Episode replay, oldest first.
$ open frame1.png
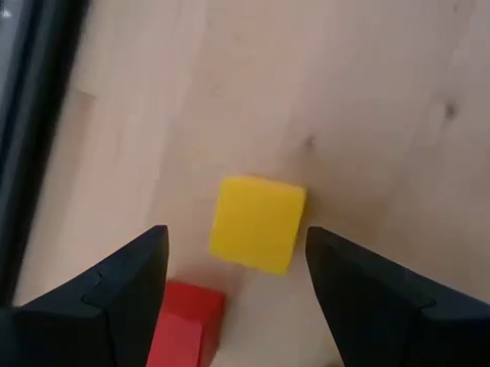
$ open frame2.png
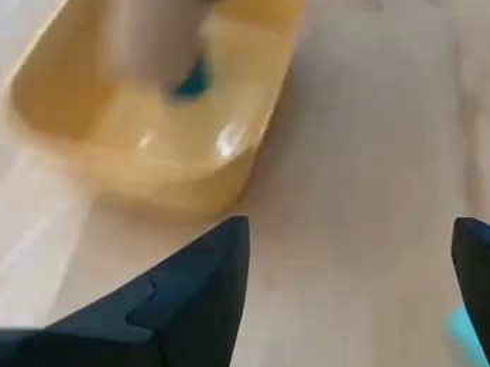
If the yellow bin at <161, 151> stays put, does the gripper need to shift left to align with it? Yes
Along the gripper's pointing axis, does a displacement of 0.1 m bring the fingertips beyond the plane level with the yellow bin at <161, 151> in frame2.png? No
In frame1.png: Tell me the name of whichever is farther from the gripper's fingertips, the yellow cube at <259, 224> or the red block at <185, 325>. The red block
